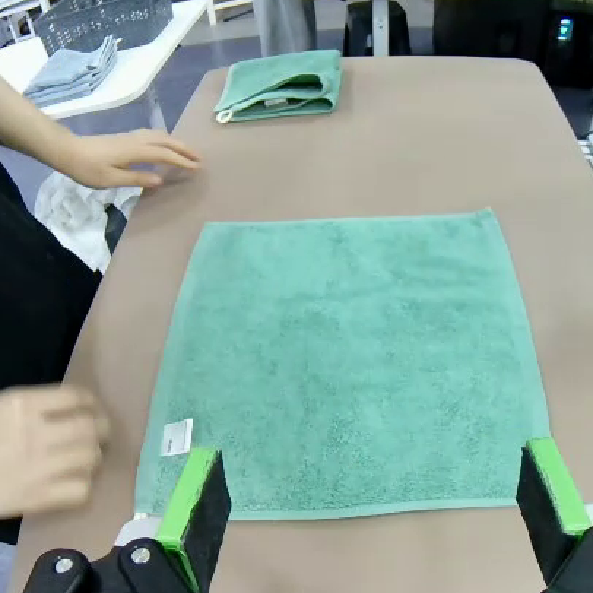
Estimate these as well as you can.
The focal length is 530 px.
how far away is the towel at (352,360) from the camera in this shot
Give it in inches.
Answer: 18.6 in
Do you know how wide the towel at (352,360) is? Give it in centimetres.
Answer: 35.0 cm
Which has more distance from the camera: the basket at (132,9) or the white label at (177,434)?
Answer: The basket
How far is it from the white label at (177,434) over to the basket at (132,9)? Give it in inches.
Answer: 38.8 in
